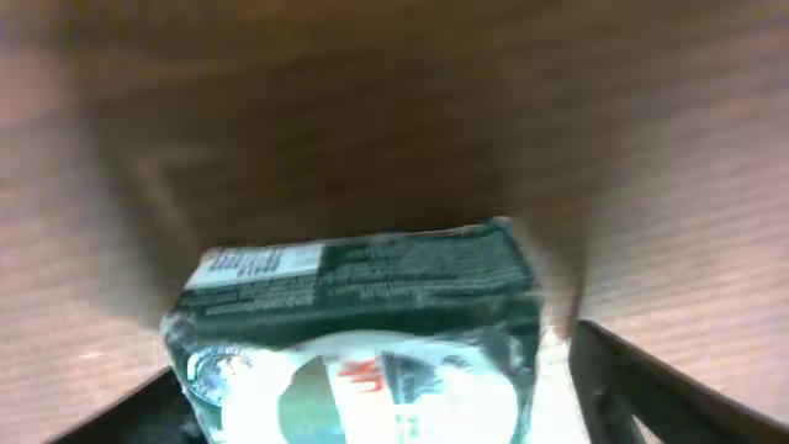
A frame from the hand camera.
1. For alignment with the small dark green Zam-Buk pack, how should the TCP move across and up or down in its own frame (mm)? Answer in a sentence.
You point straight at the small dark green Zam-Buk pack after moving 5 mm left and 29 mm up.
